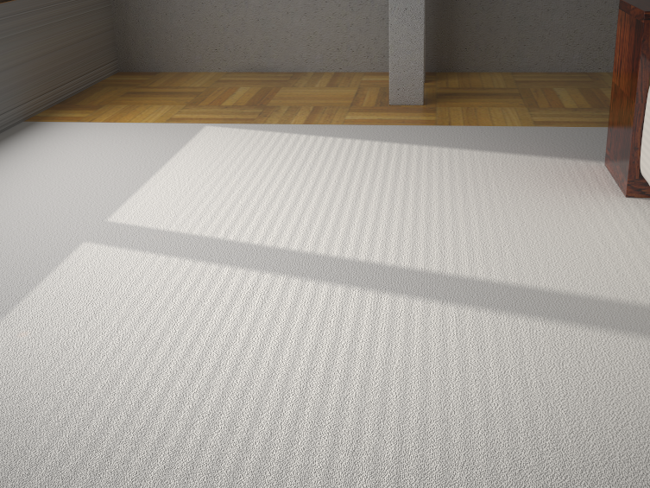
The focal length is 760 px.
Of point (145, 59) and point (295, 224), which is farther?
point (145, 59)

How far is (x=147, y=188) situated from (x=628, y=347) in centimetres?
201

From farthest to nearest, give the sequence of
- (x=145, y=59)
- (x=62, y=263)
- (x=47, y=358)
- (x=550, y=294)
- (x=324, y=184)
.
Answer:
(x=145, y=59)
(x=324, y=184)
(x=62, y=263)
(x=550, y=294)
(x=47, y=358)

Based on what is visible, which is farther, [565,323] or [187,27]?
[187,27]

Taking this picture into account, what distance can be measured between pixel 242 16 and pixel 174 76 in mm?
639

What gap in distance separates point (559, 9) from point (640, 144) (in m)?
2.40

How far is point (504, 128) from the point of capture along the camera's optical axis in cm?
389

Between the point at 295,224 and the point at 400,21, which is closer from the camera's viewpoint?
the point at 295,224

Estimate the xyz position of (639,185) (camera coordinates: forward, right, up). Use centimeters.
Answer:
(294, 121, 23)

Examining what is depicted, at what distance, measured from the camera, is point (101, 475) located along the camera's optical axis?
5.36 feet

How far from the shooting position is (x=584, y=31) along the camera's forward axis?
4972 mm

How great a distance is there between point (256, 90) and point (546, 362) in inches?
131

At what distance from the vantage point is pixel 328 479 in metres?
1.60

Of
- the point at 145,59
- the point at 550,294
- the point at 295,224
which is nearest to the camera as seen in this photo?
the point at 550,294

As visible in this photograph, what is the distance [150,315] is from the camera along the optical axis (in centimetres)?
223

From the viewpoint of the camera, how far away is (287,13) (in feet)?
17.0

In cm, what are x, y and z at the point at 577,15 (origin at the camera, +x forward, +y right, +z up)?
(494, 168, 152)

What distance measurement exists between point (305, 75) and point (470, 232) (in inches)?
112

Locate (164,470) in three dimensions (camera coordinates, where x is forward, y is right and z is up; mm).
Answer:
(1643, -333, -465)

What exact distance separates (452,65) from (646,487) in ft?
13.2

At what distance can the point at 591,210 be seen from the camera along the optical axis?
9.37 feet

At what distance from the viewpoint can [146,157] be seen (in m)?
3.61

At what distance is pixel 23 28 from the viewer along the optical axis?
13.8ft
